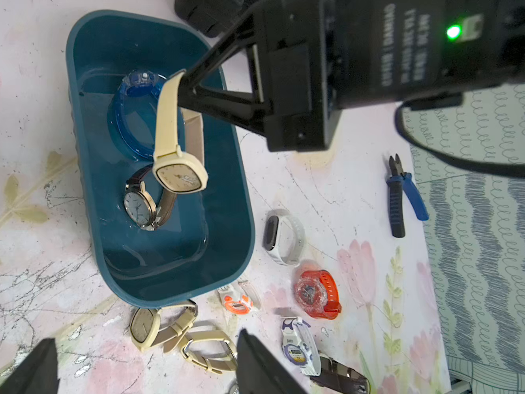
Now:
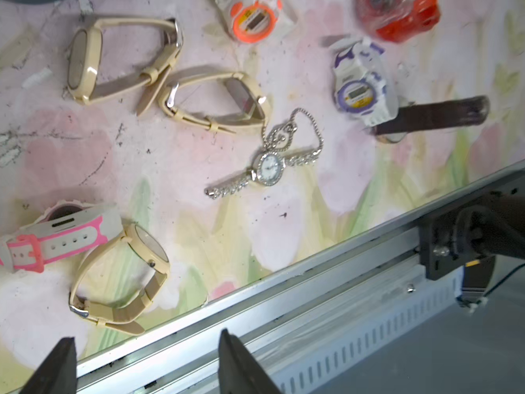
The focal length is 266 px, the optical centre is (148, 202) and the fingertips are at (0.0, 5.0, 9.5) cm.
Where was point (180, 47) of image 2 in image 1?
[196, 315]
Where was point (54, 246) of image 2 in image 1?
out of view
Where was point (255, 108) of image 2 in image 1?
[234, 355]
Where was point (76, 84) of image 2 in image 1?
[142, 339]
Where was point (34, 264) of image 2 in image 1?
out of view
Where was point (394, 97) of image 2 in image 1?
[317, 360]
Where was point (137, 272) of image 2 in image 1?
out of view
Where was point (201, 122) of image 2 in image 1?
[202, 364]
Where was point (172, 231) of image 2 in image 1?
out of view
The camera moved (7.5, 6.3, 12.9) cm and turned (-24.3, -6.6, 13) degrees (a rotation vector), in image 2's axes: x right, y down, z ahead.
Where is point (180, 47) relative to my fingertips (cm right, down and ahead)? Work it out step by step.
In image 1: (196, 315)
Lens distortion: small, but non-square pixels can throw off triangulation
Estimated depth ≈ 17.0 cm
Right of the camera ≈ 2.1 cm
Down from the camera ≈ -9.3 cm
From the fingertips = (right, down, depth) - fingertips = (2.1, -9.3, 17.0) - (0.0, 5.0, 9.5) = (2.1, -14.3, 7.5) cm
If I closed now, would that point be between the fingertips? no
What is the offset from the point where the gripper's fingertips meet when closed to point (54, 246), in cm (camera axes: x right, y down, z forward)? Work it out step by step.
In image 1: out of view, so can't triangulate
Estimated depth ≈ 13.8 cm
Right of the camera = (x - centre x) · depth / focal length = (54 - 148) · 13.8 / 266 = -4.9 cm
Down from the camera = (y - centre y) · depth / focal length = (246 - 202) · 13.8 / 266 = 2.3 cm
From the fingertips = (right, down, depth) - fingertips = (-4.9, 2.3, 13.8) - (0.0, 5.0, 9.5) = (-4.9, -2.7, 4.3) cm
If I closed now, would that point be between the fingertips? no
